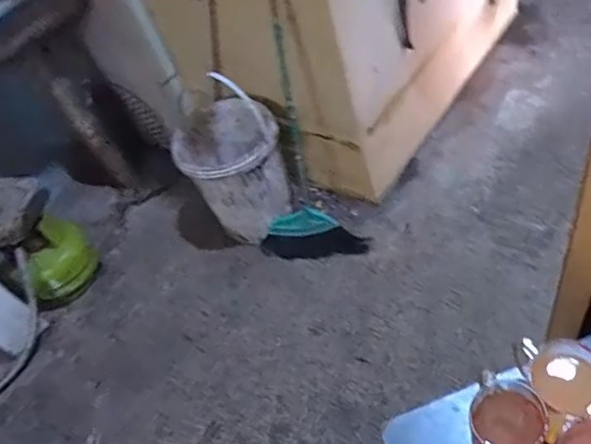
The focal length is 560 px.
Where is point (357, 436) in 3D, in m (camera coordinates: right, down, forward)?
(0.156, 0.534, 1.356)

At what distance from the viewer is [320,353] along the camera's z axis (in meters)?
1.507

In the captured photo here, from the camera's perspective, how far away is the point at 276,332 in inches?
61.26

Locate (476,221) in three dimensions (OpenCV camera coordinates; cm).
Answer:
(54.6, -0.1, 161.9)

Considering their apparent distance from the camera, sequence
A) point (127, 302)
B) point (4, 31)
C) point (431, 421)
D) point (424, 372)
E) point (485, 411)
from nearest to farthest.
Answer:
point (485, 411) → point (431, 421) → point (424, 372) → point (4, 31) → point (127, 302)

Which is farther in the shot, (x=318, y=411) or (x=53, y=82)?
(x=53, y=82)

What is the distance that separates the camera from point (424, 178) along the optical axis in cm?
178.5

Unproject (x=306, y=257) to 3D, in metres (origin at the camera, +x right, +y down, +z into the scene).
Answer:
(0.040, 0.111, 1.727)

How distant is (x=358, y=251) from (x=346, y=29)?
2.091 feet

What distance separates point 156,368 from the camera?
61.33 inches

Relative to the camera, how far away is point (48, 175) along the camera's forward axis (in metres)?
1.790

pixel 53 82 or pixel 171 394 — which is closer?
pixel 171 394

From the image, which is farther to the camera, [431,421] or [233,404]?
[233,404]

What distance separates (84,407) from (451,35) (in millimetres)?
1596

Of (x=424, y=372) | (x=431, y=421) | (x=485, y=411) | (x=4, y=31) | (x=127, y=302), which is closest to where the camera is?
(x=485, y=411)

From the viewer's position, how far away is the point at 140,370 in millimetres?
1578

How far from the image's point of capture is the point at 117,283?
5.854ft

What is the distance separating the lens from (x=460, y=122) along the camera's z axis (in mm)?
1934

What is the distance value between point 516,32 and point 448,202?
2.962 ft

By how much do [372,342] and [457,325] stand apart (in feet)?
0.767

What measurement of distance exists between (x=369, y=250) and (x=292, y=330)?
0.348 metres

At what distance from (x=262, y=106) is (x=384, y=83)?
1.181 ft

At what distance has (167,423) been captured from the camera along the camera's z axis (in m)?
1.454
